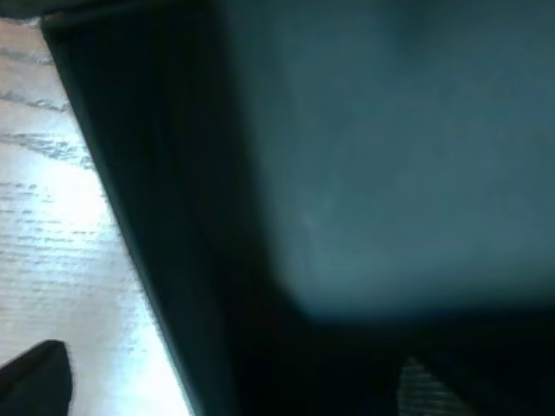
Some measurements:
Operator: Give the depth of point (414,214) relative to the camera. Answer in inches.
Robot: 6.8 inches
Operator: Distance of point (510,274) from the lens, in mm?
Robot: 193 millimeters
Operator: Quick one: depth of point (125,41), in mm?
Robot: 126 millimeters
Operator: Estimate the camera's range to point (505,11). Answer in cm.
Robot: 14.2 centimeters
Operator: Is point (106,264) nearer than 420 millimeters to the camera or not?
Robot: yep
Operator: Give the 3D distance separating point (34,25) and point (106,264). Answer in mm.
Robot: 88 millimeters
